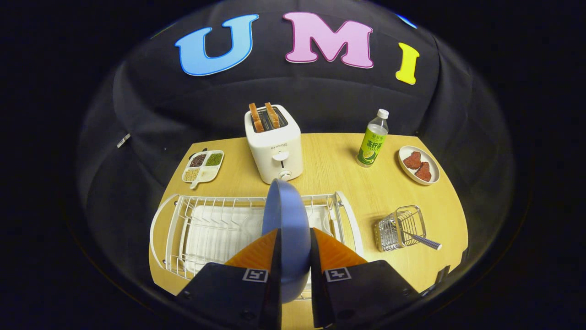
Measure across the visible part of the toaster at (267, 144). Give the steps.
Physical span ≈ 11.3 cm
Edges: (250, 148), (300, 138)
Span in the image = √((300 - 250)² + (148 - 138)²) = 51 px
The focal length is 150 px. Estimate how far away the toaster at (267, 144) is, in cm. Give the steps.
Depth = focal length · physical span / span in the image = 150 · 11.3 / 51 = 33.2 cm
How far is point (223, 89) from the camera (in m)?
0.41
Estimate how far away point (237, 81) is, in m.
0.40
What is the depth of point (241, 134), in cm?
58.8
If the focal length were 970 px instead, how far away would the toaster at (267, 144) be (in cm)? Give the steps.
Depth = focal length · physical span / span in the image = 970 · 11.3 / 51 = 214.9 cm
